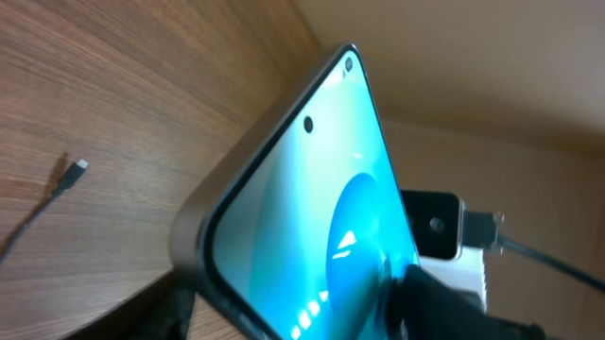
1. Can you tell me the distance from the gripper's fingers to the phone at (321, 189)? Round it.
Roughly 4 cm.
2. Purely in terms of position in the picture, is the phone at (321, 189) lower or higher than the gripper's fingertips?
Higher.
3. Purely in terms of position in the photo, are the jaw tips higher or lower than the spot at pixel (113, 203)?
Lower.
